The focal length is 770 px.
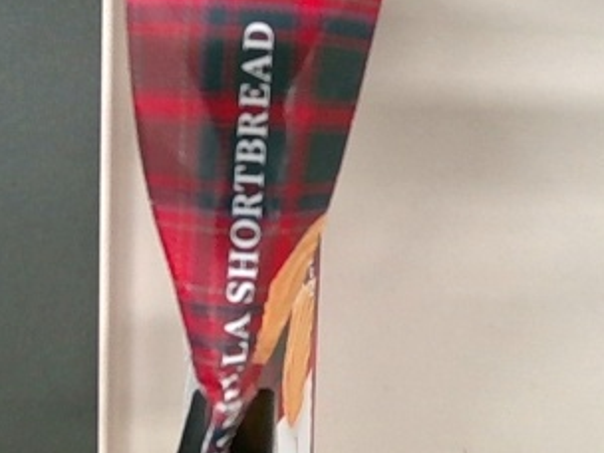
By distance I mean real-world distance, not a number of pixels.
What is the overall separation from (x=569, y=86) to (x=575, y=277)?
70 mm

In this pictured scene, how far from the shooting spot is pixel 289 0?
106mm

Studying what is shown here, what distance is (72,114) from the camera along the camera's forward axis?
0.25 meters

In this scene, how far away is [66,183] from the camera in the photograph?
0.25 metres

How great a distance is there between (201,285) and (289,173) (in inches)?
0.86

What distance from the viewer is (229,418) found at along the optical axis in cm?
12.4

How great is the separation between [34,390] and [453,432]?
15.2 cm

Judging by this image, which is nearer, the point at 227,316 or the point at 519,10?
the point at 227,316

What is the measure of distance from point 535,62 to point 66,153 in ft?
0.53

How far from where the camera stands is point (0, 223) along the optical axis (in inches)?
9.89

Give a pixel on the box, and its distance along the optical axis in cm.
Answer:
[257, 126], 11.0 cm

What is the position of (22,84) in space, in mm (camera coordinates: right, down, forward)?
(-89, -45, 242)

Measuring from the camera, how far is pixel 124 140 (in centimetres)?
24.9

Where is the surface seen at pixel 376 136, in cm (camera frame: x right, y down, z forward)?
(2.5, -3.1, 26.2)

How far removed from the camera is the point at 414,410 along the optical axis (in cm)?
28.8

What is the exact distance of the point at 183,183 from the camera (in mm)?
114

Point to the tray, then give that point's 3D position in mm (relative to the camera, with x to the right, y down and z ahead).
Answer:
[597, 247], at (107, 7, 284)

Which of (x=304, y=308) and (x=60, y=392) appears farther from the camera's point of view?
(x=60, y=392)

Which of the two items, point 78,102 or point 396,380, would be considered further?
point 396,380
